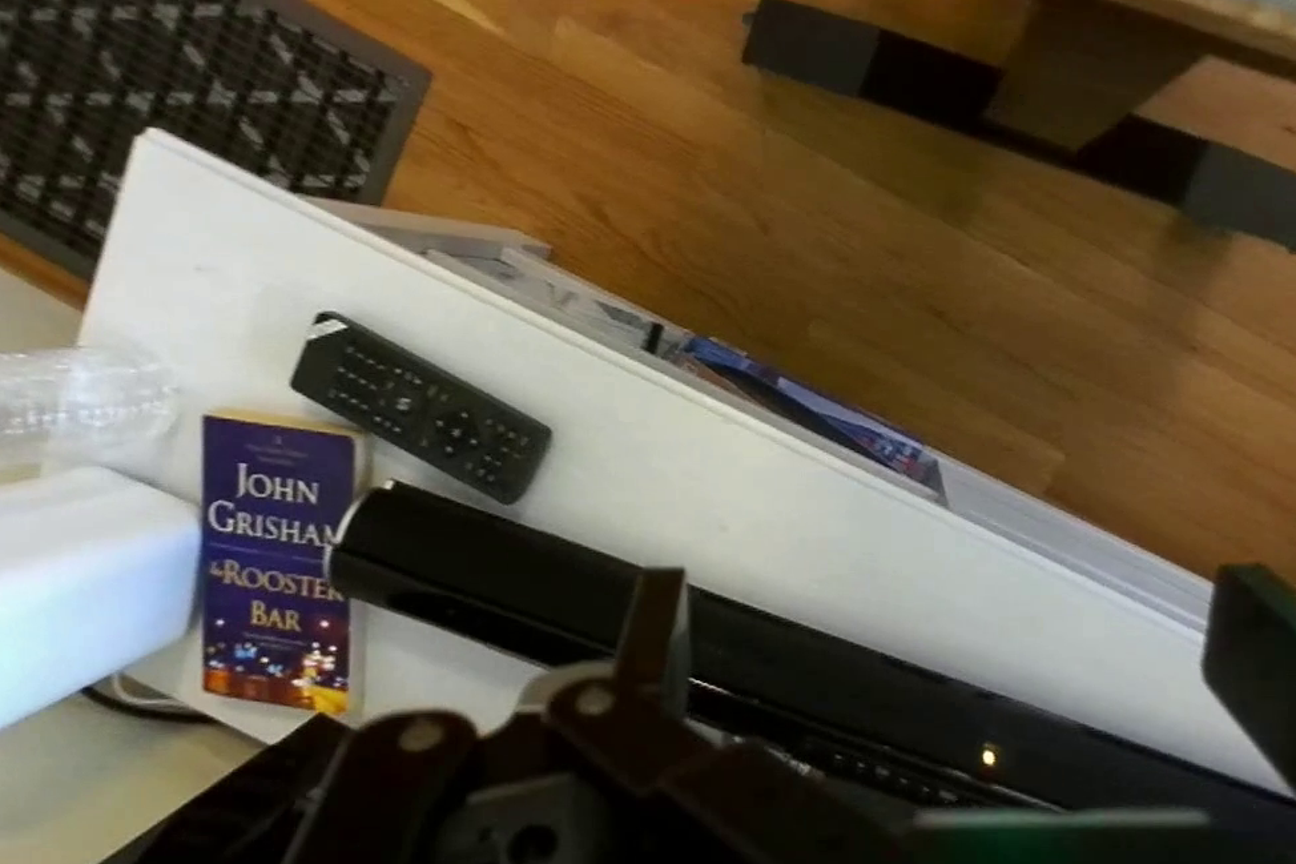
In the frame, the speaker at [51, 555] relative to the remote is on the left.
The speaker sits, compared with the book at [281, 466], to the left in the photo.
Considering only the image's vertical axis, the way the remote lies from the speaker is up.
